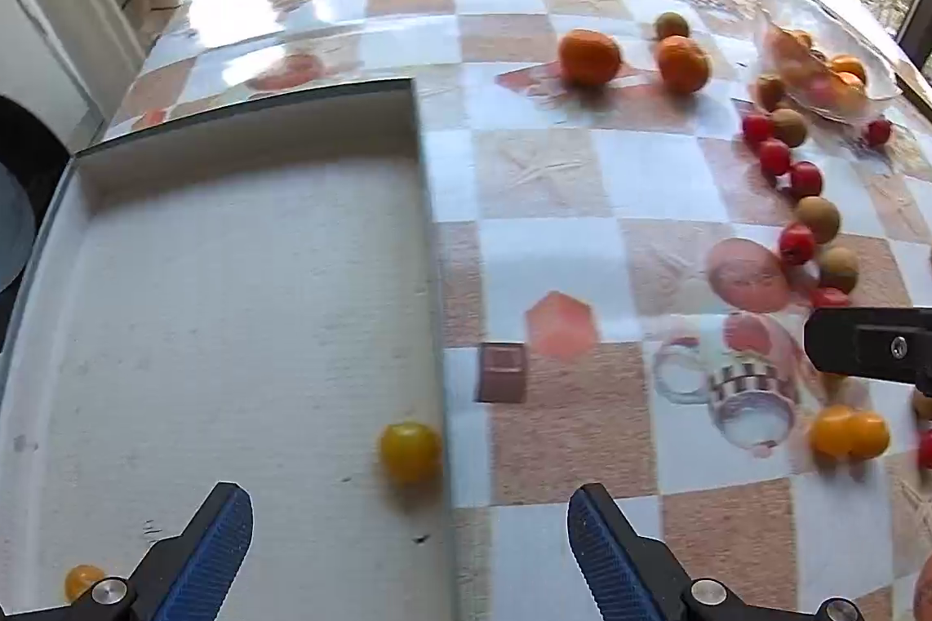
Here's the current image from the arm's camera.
<question>If this photo were rotated 180 degrees, would the white tray near (241, 288) end up right of centre?</question>
<answer>Yes</answer>
<question>Suppose the white tray near (241, 288) gets nudged to the left in the picture; would it end up more centred?</question>
<answer>No</answer>
